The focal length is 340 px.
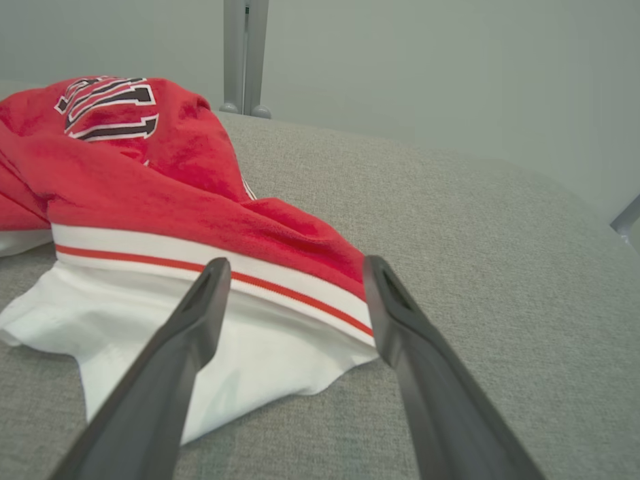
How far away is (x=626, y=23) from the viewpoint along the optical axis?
1.980 feet

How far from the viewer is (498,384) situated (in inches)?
7.01

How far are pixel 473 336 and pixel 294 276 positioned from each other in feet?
0.368

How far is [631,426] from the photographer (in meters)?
0.182

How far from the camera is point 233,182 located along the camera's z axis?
0.550 ft

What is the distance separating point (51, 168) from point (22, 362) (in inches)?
3.47

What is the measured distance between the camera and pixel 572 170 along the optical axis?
81.5cm

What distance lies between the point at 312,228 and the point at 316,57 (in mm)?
538

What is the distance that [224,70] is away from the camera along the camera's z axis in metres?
0.586

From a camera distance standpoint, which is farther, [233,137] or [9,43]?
[9,43]

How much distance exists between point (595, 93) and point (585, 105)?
2.4cm

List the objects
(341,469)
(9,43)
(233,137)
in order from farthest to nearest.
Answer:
(9,43) > (233,137) > (341,469)

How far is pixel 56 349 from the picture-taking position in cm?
12.1

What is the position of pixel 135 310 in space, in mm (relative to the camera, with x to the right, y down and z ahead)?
(-79, 30, 135)

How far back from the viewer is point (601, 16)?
0.593m

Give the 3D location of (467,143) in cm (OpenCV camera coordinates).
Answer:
(30.8, -20.3, 73.5)

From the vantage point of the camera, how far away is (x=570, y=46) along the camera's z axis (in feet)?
2.046

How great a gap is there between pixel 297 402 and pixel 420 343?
0.289ft

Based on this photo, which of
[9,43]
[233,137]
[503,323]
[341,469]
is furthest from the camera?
[9,43]

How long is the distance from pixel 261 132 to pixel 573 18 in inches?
24.55

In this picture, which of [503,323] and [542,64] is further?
[542,64]

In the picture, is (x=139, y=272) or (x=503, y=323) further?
(x=503, y=323)

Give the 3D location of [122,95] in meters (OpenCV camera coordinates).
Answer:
(-0.110, -0.081, 0.174)
